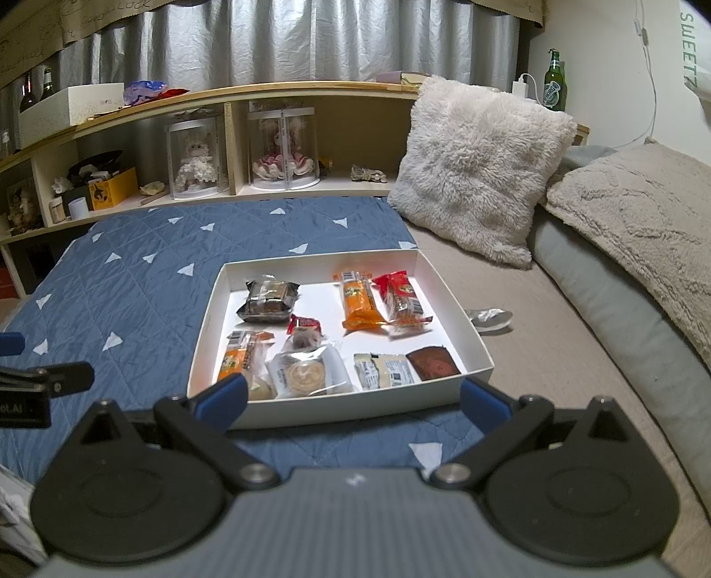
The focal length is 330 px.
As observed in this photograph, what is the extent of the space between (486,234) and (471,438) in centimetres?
44.1

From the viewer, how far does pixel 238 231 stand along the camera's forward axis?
639 mm

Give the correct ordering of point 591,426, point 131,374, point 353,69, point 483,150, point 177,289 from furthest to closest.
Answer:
point 353,69
point 483,150
point 177,289
point 131,374
point 591,426

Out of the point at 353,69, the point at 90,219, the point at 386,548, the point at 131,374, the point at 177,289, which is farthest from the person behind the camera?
the point at 353,69

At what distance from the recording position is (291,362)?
347 millimetres

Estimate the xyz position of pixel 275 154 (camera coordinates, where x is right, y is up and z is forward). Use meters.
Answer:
(-0.210, 0.392, 0.795)

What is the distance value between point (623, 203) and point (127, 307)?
2.730 ft

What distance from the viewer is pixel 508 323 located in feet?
1.545

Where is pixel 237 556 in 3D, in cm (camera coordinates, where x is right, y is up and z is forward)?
(-1.7, -3.8, 3.6)

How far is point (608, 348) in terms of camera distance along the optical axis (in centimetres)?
41.9

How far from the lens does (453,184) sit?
0.609m

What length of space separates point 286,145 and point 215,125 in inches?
8.03

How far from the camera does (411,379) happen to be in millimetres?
363

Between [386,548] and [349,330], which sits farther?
[349,330]

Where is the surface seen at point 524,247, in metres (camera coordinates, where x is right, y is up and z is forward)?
(0.349, 0.114, 0.615)

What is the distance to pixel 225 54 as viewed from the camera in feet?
2.586

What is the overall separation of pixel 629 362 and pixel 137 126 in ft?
4.724

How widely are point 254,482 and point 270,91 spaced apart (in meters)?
0.805

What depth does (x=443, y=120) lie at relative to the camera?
59.8 cm

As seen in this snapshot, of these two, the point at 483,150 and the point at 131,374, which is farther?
the point at 483,150

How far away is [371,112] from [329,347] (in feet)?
2.799

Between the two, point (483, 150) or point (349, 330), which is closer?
point (349, 330)

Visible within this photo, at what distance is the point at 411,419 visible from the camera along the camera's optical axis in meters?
0.315
